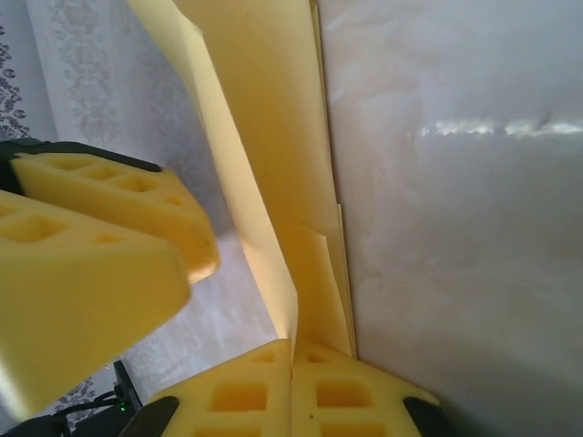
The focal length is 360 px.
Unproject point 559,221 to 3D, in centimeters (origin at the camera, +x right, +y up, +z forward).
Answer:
(3.3, 0.0, 4.4)

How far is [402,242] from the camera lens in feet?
0.21

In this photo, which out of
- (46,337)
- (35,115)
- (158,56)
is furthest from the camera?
(35,115)

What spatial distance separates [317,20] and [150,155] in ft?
0.41

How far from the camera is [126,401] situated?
42.5cm

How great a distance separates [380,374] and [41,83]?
0.65 m

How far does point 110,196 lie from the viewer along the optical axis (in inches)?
3.45

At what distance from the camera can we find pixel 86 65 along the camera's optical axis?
9.81 inches

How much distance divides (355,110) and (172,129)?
9.8 cm

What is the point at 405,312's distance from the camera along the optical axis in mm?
67

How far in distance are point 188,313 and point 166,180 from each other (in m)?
0.09

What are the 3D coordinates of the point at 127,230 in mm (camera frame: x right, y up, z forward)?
(-34, -2, 74)

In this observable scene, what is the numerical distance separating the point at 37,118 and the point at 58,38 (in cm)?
27.3

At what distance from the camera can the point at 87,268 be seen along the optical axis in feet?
0.21

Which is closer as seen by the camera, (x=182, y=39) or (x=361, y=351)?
(x=361, y=351)

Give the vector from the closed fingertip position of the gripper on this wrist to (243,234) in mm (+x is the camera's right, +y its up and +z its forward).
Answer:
(-15, 32, 13)

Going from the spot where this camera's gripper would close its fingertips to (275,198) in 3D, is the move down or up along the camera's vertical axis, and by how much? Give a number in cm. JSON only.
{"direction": "up", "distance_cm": 4.1}

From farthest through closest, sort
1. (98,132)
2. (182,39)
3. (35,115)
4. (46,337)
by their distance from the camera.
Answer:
(35,115), (98,132), (182,39), (46,337)

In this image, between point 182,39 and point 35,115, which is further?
point 35,115

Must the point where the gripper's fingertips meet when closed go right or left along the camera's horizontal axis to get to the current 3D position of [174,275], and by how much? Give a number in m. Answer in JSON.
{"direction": "left", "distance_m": 0.025}

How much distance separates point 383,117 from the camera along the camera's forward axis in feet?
0.20

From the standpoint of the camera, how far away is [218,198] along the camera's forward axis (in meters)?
0.12

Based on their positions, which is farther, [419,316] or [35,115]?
[35,115]

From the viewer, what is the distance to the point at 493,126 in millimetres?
48

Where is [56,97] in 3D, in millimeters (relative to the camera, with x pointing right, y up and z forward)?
(-289, 153, 435)

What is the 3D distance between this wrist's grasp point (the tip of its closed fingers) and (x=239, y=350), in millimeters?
46
